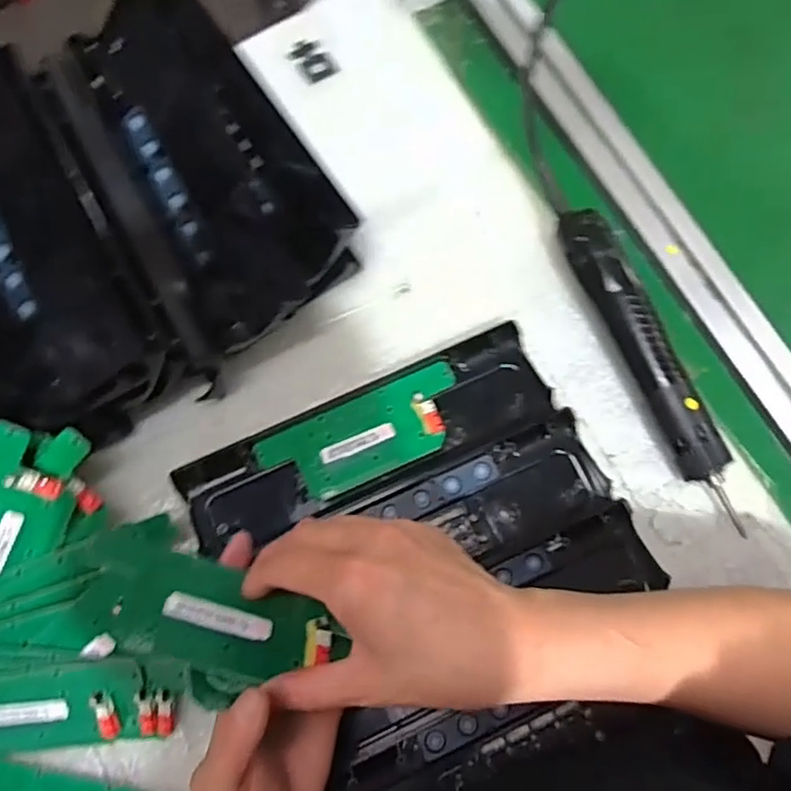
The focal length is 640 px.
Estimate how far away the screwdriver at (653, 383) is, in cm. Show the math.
Edge pixels: (570, 209), (744, 536)
True size parallel to the image plane ~ 24.8 cm
Size in pixels = sqrt((744 - 570)**2 + (536 - 209)**2) = 370 px
Distance from the camera = focal length * true size / size in pixels = 640 * 24.8 / 370 = 42.9 cm
